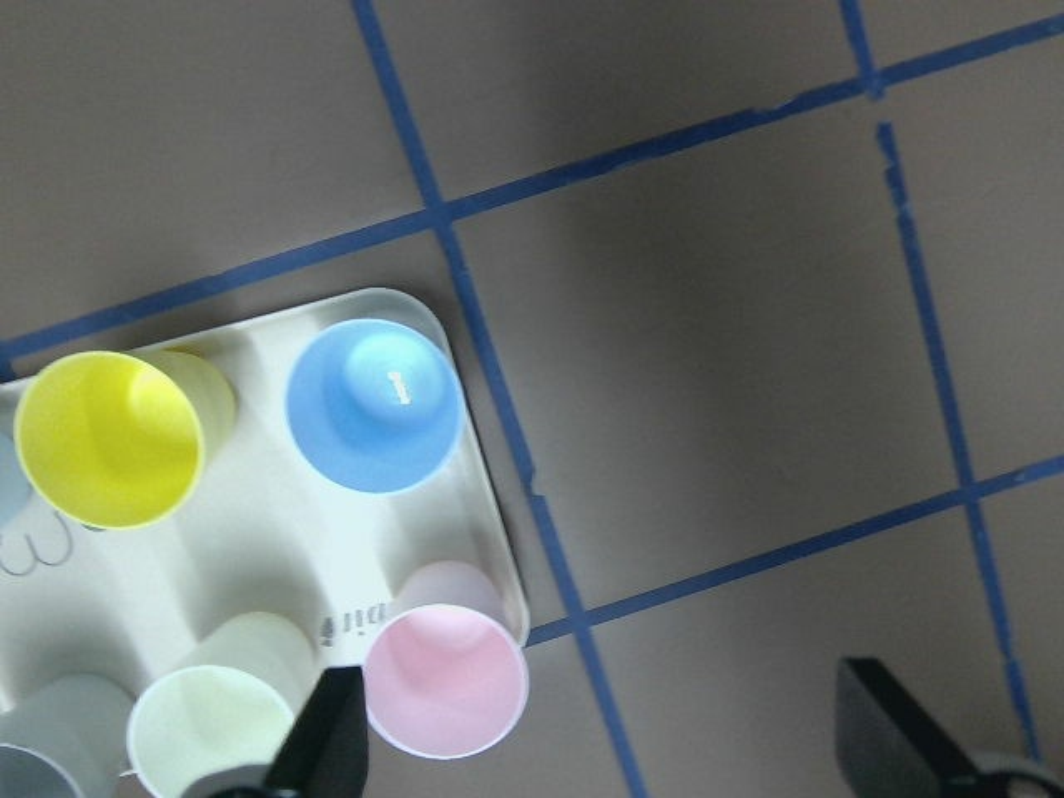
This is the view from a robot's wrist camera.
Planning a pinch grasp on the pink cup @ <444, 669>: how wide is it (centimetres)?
7.5 cm, roughly.
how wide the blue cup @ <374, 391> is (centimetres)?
8.1 cm wide.
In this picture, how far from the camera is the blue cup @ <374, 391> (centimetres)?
Close to 38.4 cm.
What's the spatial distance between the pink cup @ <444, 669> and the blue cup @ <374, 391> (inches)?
~5.7 in
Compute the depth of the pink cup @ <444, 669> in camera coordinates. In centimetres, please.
I'd say 38.7 cm.
